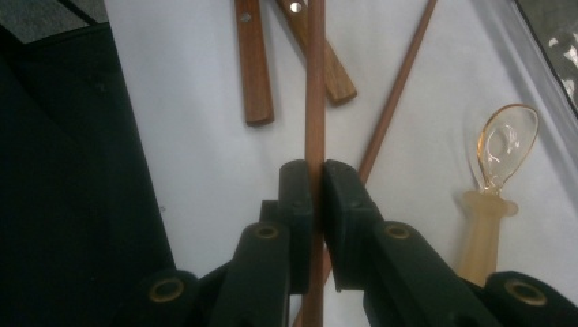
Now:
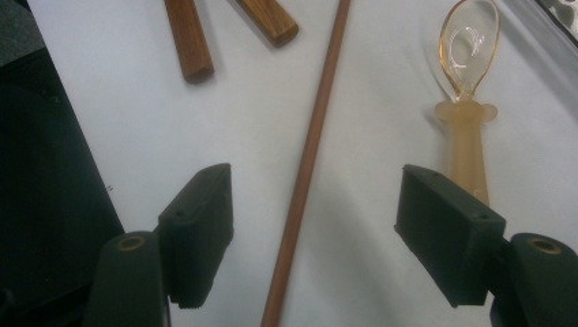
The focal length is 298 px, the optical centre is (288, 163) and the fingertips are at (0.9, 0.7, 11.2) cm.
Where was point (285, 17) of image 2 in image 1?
[348, 82]
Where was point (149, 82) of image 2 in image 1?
[211, 115]
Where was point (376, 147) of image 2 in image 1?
[405, 216]
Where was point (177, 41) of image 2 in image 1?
[245, 86]
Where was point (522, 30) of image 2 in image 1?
[555, 135]
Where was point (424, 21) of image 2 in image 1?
[470, 108]
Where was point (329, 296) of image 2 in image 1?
out of view
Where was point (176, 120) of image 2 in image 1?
[231, 157]
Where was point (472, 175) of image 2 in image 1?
[485, 262]
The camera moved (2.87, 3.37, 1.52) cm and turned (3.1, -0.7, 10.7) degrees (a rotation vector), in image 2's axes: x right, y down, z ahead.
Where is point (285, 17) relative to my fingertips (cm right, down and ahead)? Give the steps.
Match in image 1: (348, 82)
Lens distortion: small
Without the rotation = (348, 82) rotated by (-3.1, 0.7, -10.7) degrees = (336, 89)
Disparity in y = 89 − 17 = 72 px
Pixels from centre = 89 − 163 = -74 px
Depth = (focal length × move down − pixels from centre × move ahead) / disparity = (298 × 3.37 − (-74) × 1.52) / 72 = (1004.26 − (-112.48)) / 72 = 1116.74 / 72 = 15.5 cm
Right of the camera = (x − centre x) × depth / focal length = (285 − 288) × 15.5 / 298 = -0.2 cm
Down from the camera = (y − centre y) × depth / focal length = (17 − 163) × 15.5 / 298 = -7.6 cm
Offset = (right, down, depth) − fingertips = (-0.2, -7.6, 15.5) − (0.9, 0.7, 11.2) = (-1.1, -8.3, 4.3) cm
Would the fingertips close on that exact spot? no
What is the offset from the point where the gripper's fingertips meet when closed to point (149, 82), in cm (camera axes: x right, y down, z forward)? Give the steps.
Match in image 1: (211, 115)
Lens distortion: small
Without the rotation = (211, 115) rotated by (-3.1, 0.7, -10.7) degrees = (209, 146)
Disparity in y = 146 − 82 = 64 px
Pixels from centre = 146 − 163 = -17 px
Depth = (focal length × move down − pixels from centre × move ahead) / disparity = (298 × 3.37 − (-17) × 1.52) / 64 = (1004.26 − (-25.84)) / 64 = 1030.1 / 64 = 16.1 cm
Right of the camera = (x − centre x) × depth / focal length = (149 − 288) × 16.1 / 298 = -7.5 cm
Down from the camera = (y − centre y) × depth / focal length = (82 − 163) × 16.1 / 298 = -4.4 cm
Offset = (right, down, depth) − fingertips = (-7.5, -4.4, 16.1) − (0.9, 0.7, 11.2) = (-8.4, -5.1, 4.9) cm
Would the fingertips close on that exact spot? no
